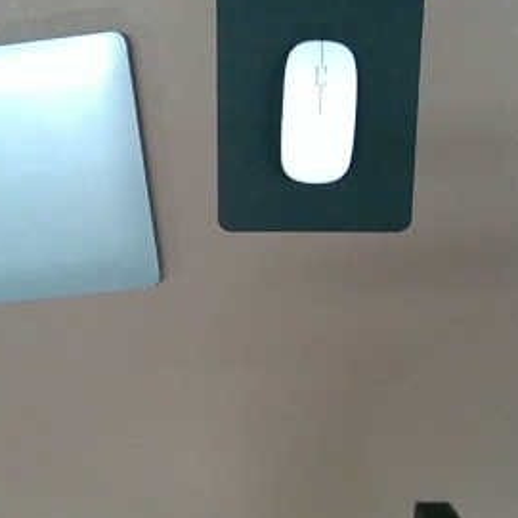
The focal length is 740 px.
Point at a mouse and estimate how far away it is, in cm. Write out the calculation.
Location: (322, 71)
Endpoints: (316, 184), (322, 41)
Size in the image = √((322 - 316)² + (184 - 41)²) = 143 px
Physical size ≈ 11.3 cm
Depth = focal length × physical size / size in the image = 740 × 11.3 / 143 = 58.5 cm
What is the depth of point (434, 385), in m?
0.674
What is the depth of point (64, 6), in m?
0.590
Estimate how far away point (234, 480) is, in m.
0.699
